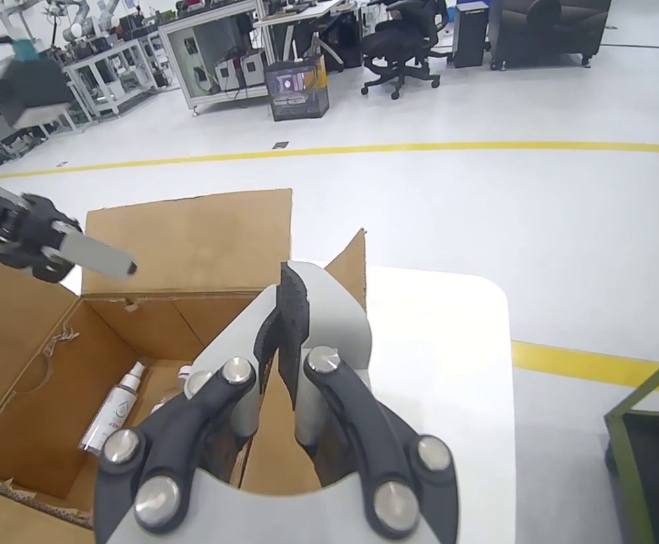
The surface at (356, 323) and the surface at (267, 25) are 340 cm apart.
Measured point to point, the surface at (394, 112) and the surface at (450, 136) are 62 cm apart.
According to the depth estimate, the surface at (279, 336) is 11 cm from the camera.
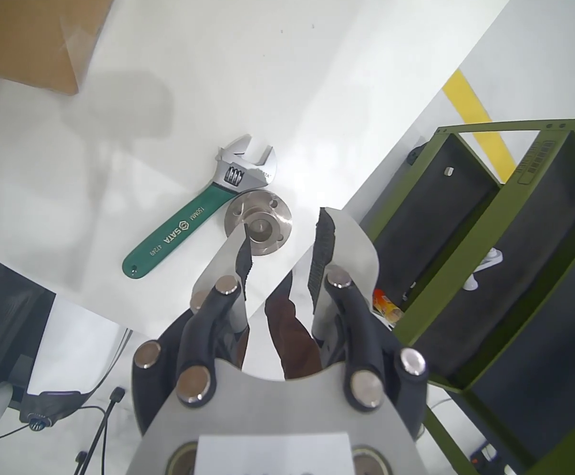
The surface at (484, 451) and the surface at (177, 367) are 286 cm apart.
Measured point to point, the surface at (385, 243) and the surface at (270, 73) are 76 cm apart.
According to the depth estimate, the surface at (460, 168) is 77 cm from the camera.
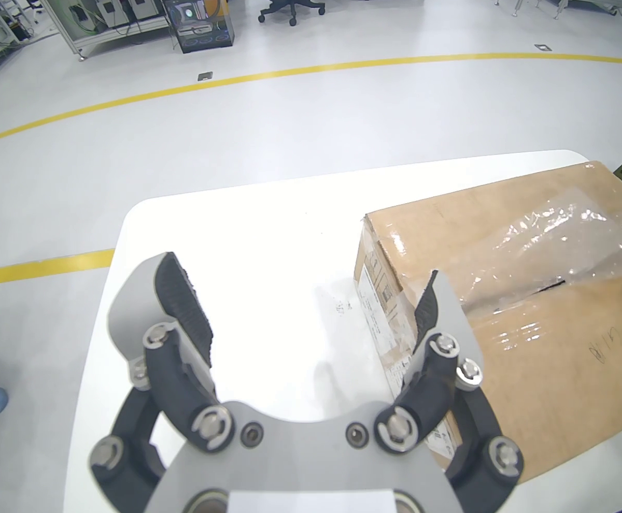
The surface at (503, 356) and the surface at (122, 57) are 337 cm apart.
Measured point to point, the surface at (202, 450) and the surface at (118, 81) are 290 cm apart.
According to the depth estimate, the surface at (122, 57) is 215 cm from the camera.
